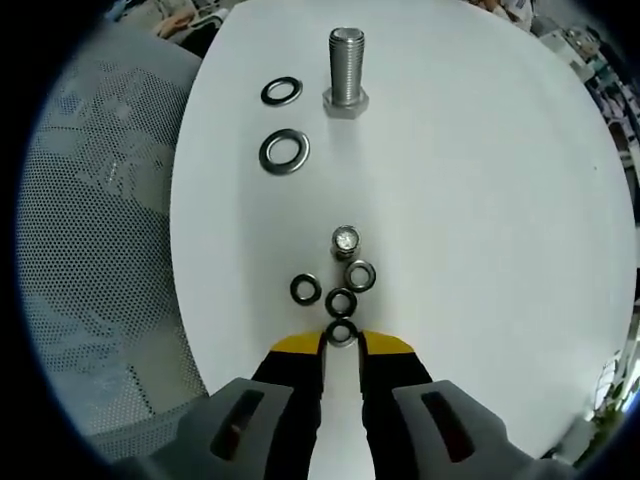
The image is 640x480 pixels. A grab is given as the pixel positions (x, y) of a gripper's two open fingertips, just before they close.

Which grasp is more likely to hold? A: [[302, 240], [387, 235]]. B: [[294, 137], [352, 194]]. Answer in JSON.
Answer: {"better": "A", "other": "misses"}

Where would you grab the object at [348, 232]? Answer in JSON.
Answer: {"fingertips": [[315, 234], [374, 252]]}

